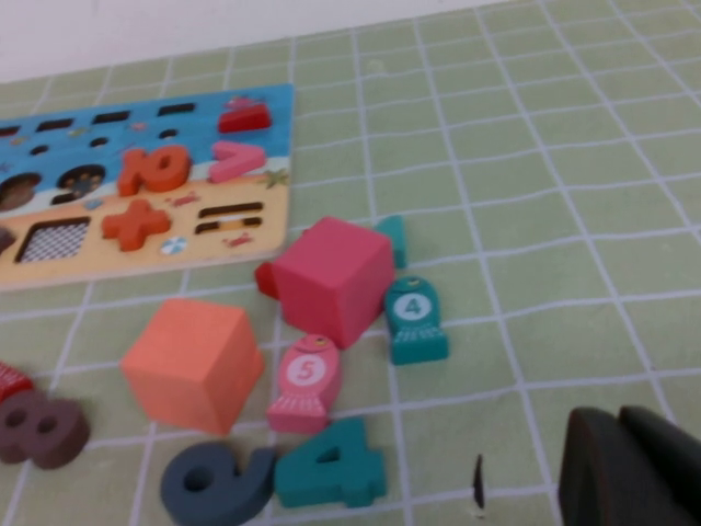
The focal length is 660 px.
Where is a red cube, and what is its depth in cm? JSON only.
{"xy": [334, 279], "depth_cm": 26.3}
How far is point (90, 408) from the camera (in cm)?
28.0
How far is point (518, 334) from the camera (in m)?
0.282
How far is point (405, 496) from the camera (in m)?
0.231
